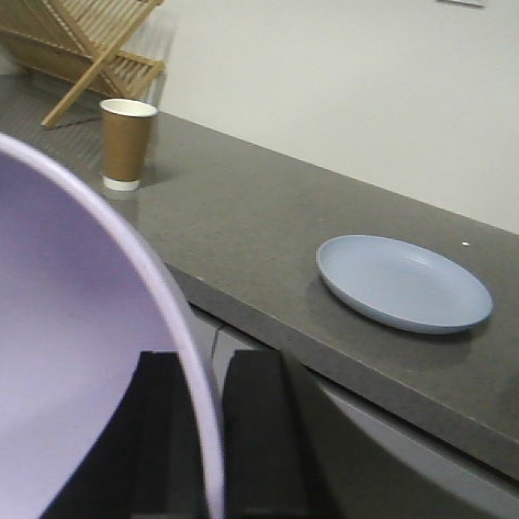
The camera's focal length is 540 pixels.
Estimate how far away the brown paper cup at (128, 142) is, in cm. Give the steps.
Real size ~ 14.8 cm
Edge pixels: (128, 100), (128, 189)
Size in the image = 189 - 100 = 89 px
Depth = focal length * real size / size in the image = 540 * 14.8 / 89 = 89.8 cm
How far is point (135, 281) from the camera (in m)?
0.131
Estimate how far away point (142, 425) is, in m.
0.089
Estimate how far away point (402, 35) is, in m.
1.031
